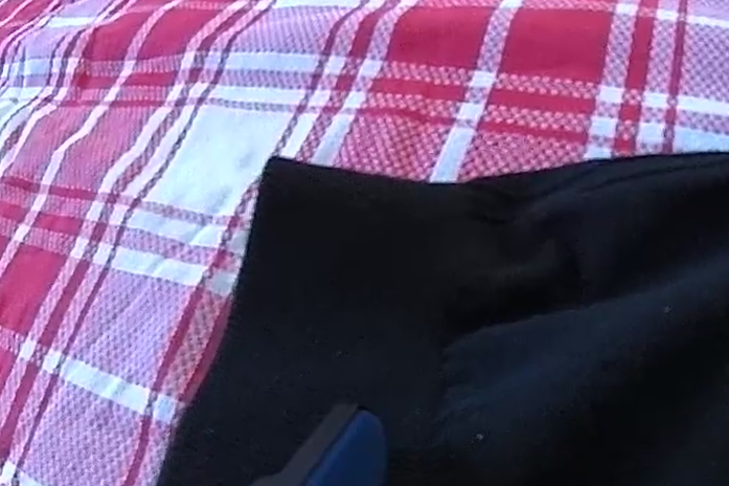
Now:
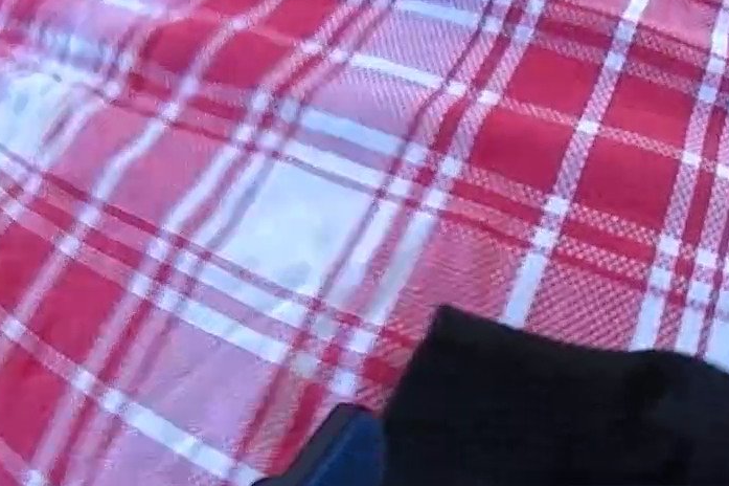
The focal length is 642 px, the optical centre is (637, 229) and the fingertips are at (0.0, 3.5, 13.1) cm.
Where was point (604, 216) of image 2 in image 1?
[534, 79]
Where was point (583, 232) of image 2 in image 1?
[512, 98]
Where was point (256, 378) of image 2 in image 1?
[175, 304]
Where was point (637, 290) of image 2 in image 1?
[577, 143]
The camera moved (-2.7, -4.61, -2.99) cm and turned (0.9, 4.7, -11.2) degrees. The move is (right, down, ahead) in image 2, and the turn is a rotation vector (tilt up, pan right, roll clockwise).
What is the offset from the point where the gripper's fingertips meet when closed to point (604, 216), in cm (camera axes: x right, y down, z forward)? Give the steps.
Match in image 1: (534, 79)
Lens distortion: small
Without the rotation = (534, 79) rotated by (-0.9, -4.7, 11.2) degrees = (511, 65)
Parallax in y = 65 - 216 = -151 px
Pixels from centre = 65 - 229 = -164 px
Depth = (focal length * move down - pixels from centre * move ahead) / parallax = (642 * (-4.61) - (-164) * (-2.99)) / (-151) = (-2959.62 - 490.36) / (-151) = -3449.98 / (-151) = 22.8 cm
Right of the camera = (x - centre x) * depth / focal length = (604 - 637) * 22.8 / 642 = -1.2 cm
Down from the camera = (y - centre y) * depth / focal length = (216 - 229) * 22.8 / 642 = -0.5 cm
From the fingertips = (right, down, depth) - fingertips = (-1.2, -0.5, 22.8) - (0.0, 3.5, 13.1) = (-1.2, -4.0, 9.7) cm
Between the fingers? no
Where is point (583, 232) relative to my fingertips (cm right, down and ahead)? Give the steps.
Match in image 1: (512, 98)
Lens distortion: small
Without the rotation = (512, 98) rotated by (-0.9, -4.7, 11.2) degrees = (485, 79)
Parallax in y = 79 - 232 = -153 px
Pixels from centre = 79 - 229 = -150 px
Depth = (focal length * move down - pixels from centre * move ahead) / parallax = (642 * (-4.61) - (-150) * (-2.99)) / (-153) = (-2959.62 - 448.5) / (-153) = -3408.12 / (-153) = 22.3 cm
Right of the camera = (x - centre x) * depth / focal length = (583 - 637) * 22.3 / 642 = -1.9 cm
Down from the camera = (y - centre y) * depth / focal length = (232 - 229) * 22.3 / 642 = 0.1 cm
From the fingertips = (right, down, depth) - fingertips = (-1.9, 0.1, 22.3) - (0.0, 3.5, 13.1) = (-1.9, -3.4, 9.2) cm
Between the fingers? no
